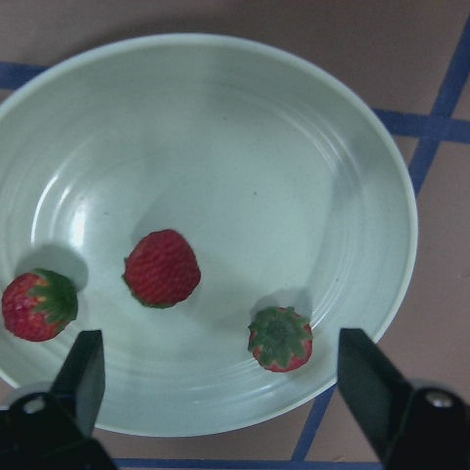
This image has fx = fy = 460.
To point straight at the plate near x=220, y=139, the robot's hand shifts in its camera picture up.
To be level with the plate, the gripper must still advance 3.8 centimeters.
Centering the tool tip on the strawberry near x=39, y=304 calls for a sideways translation of 7.3 centimeters left.
